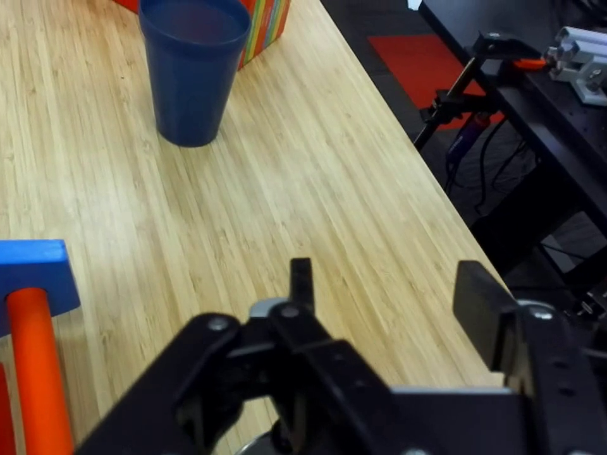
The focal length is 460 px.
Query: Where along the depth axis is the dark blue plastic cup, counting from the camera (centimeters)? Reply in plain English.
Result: 33.5 cm, roughly.
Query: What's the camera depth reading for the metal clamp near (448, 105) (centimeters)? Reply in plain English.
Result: The camera is 60.3 cm from the metal clamp near (448, 105).
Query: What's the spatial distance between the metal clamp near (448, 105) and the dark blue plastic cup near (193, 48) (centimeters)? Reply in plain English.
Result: Straight line: 37.9 cm.
